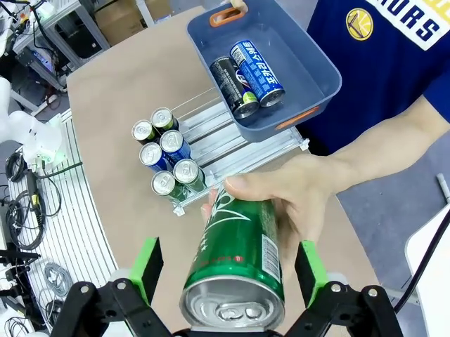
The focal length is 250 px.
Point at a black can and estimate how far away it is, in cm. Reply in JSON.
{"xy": [242, 102], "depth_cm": 41.4}
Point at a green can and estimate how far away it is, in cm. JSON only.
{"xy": [164, 185], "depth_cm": 50.8}
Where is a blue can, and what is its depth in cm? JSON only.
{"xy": [268, 89], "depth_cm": 40.8}
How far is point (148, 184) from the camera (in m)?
0.664
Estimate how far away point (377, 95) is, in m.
0.408
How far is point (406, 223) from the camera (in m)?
1.385
